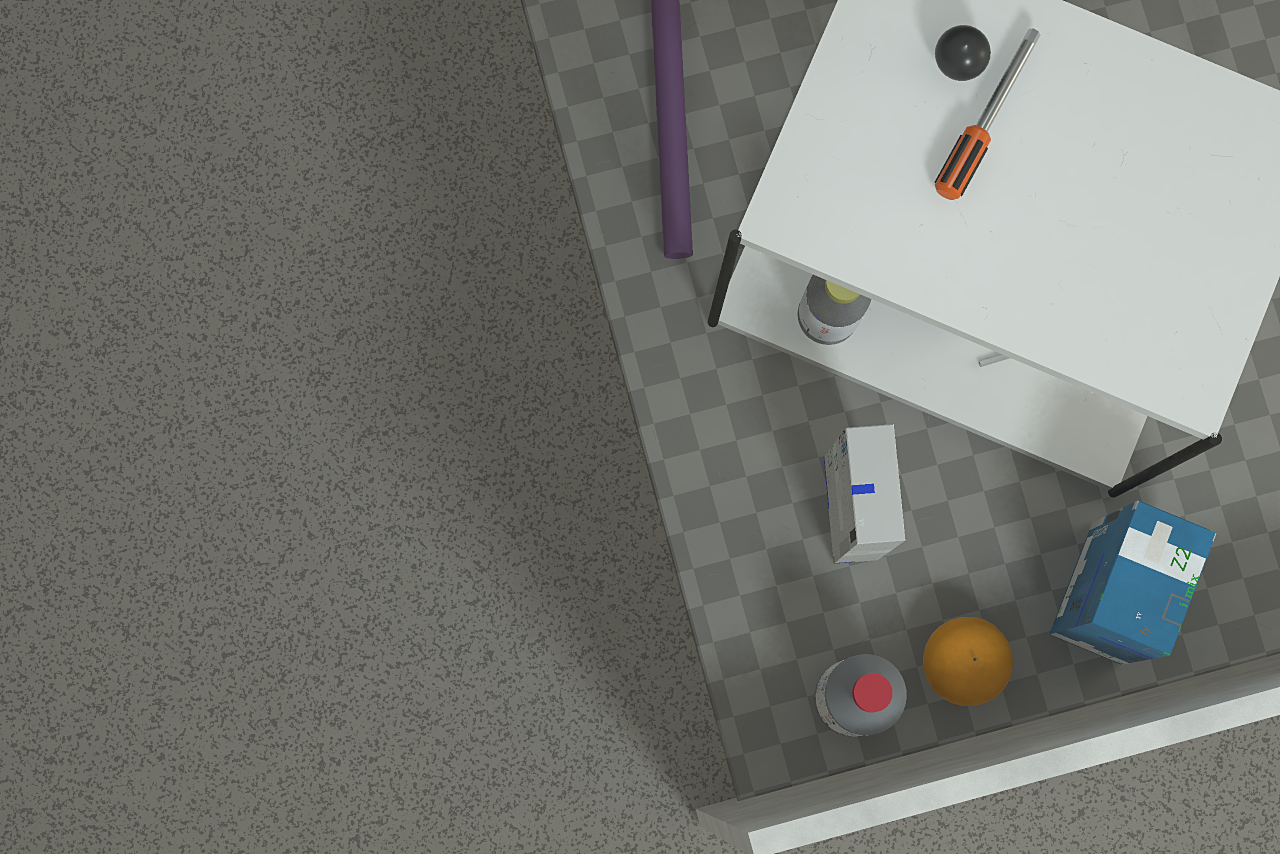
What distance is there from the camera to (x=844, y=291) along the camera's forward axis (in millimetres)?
1784

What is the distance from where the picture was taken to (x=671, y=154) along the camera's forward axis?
6.318ft

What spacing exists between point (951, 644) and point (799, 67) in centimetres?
52.2

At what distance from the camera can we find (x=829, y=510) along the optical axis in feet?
6.24

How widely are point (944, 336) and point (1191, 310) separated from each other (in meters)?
0.33

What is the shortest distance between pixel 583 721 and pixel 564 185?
24.98 inches

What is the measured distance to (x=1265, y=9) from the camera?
6.502 feet

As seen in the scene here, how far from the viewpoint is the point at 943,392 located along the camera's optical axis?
1.91m

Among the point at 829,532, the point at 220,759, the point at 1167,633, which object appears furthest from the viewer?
the point at 220,759

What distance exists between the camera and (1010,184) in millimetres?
1624

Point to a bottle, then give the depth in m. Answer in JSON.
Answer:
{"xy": [830, 311], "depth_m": 1.811}

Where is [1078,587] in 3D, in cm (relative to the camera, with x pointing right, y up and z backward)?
(36.0, -13.2, -184.9)

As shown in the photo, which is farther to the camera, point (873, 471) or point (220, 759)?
point (220, 759)

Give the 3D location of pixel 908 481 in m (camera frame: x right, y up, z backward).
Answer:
(0.228, -0.046, -1.914)

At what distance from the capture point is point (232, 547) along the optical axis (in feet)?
8.57

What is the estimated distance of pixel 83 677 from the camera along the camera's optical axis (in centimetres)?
258.6

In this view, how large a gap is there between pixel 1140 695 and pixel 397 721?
0.84 metres

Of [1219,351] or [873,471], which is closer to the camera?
[1219,351]

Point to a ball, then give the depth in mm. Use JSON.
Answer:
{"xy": [962, 53], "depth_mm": 1598}
